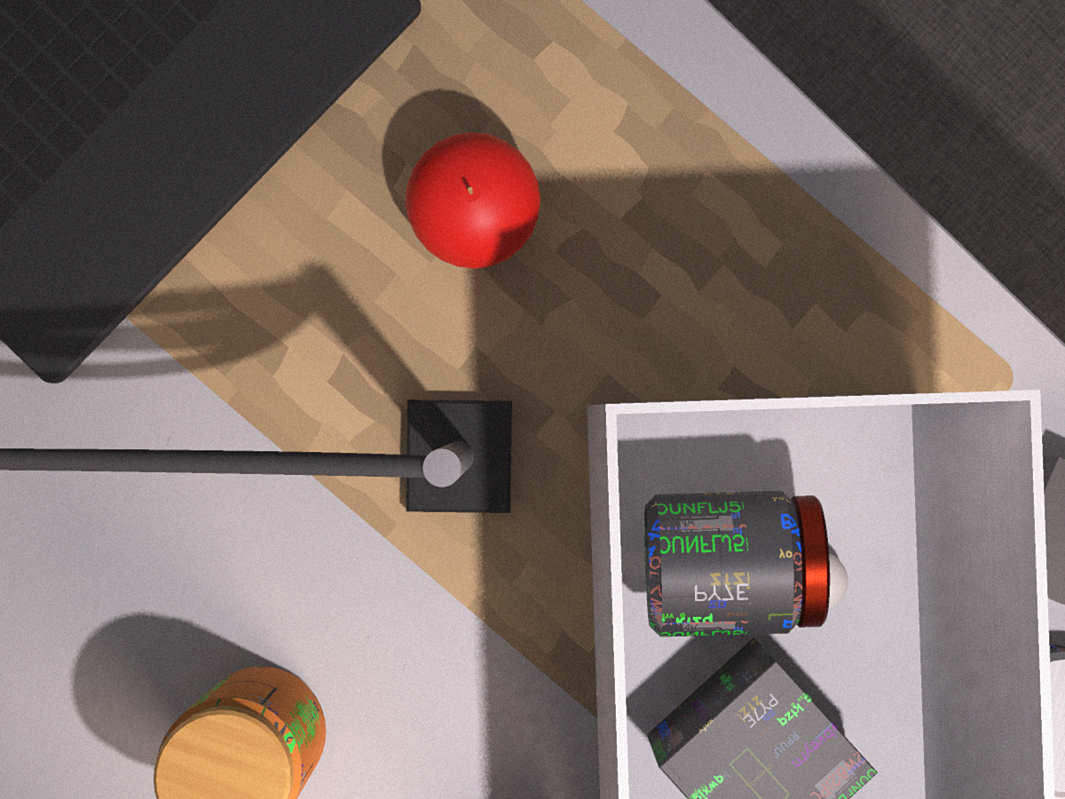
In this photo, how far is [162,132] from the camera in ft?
2.981

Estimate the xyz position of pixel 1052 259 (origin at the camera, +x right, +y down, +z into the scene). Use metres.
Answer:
(0.535, -0.144, 1.571)

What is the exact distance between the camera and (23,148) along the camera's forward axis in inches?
35.72

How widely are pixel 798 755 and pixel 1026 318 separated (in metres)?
0.302

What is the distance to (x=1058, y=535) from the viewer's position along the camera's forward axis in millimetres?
884

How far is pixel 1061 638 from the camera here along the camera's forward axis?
921mm

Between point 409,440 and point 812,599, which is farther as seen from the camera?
point 409,440

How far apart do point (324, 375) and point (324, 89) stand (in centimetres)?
17.1

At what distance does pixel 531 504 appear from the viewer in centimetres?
92.0

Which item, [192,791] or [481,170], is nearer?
[192,791]

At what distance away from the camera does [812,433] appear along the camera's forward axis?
91.8cm

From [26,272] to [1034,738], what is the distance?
0.616 metres

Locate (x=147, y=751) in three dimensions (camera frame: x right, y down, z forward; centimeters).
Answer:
(-23.2, 21.2, 91.9)

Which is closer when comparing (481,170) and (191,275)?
(481,170)

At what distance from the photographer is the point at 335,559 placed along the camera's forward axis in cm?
92.0

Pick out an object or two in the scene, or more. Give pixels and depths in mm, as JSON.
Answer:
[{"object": "jar", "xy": [243, 740], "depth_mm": 794}]

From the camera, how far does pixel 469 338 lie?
0.920m

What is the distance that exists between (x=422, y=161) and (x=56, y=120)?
22.6 cm
